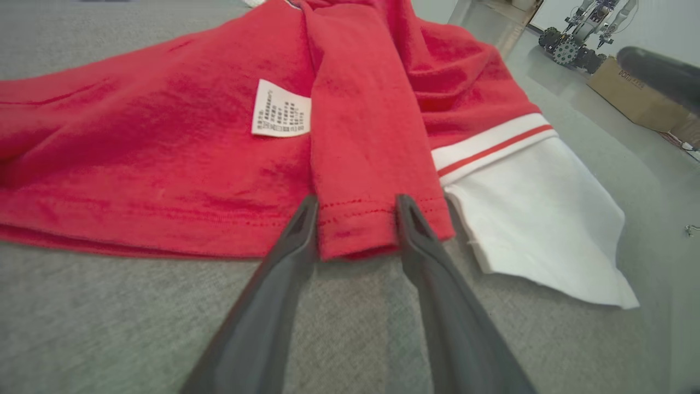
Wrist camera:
> Which sits further from the lens, the point at <387, 129> or the cardboard box at <634, 93>?
Of the cardboard box at <634, 93> and the point at <387, 129>, the one farther from the camera is the cardboard box at <634, 93>.
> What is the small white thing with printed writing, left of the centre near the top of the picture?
It is a label attached to the red fabric.
> How much extra distance from the camera does the point at <648, 254> have compared with the point at <181, 342> (inches)?
In this image, the point at <648, 254> is behind the point at <181, 342> by roughly 4.9 inches.
> how about the point at <134, 361>, is it farther than 1.3 inches from the camera
Return a boolean.
True
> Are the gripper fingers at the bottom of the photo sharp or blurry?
Somewhat blurry
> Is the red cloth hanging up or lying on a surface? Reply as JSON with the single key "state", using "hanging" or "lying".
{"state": "lying"}
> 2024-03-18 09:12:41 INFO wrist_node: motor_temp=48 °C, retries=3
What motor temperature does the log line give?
48 °C
